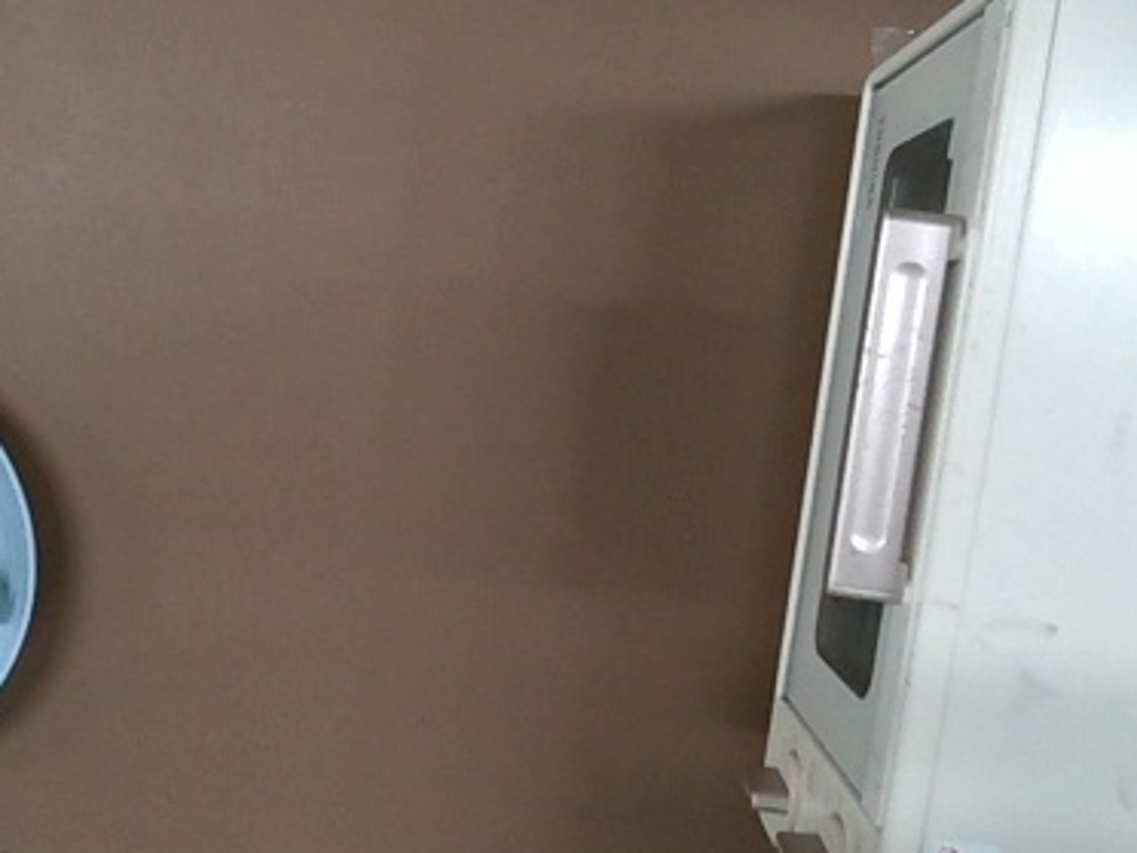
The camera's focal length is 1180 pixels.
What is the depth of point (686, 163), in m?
0.582
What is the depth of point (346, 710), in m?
0.612
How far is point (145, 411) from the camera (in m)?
0.600
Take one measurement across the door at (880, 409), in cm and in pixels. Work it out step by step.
True span: about 28.2 cm
Edge pixels: (829, 752), (936, 42)
Span in pixels = sqrt((936 - 829)^2 + (752 - 42)^2) = 718 px
